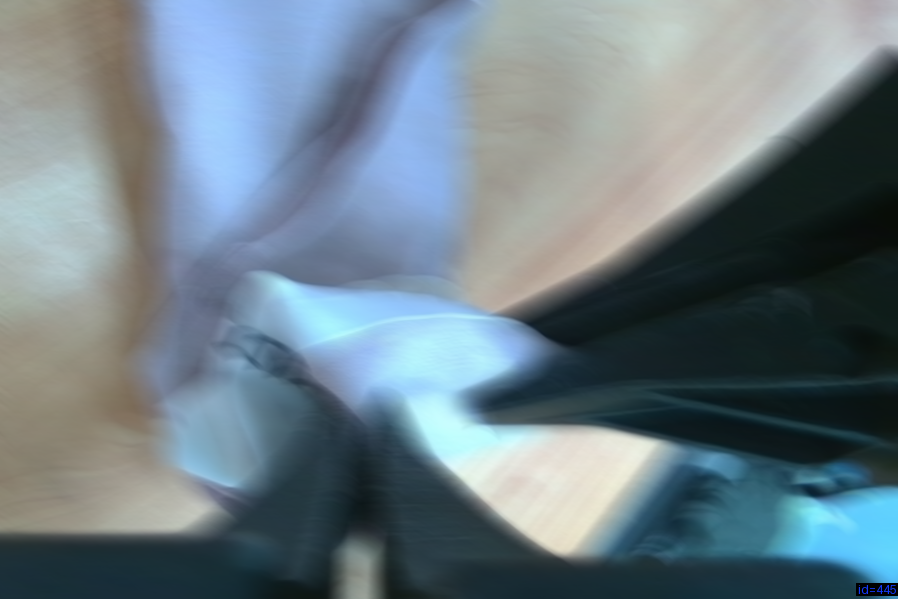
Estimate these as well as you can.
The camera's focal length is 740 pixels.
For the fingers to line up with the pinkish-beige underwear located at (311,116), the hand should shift 0.5 inches left.
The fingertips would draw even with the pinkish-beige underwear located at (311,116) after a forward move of 2.3 inches.
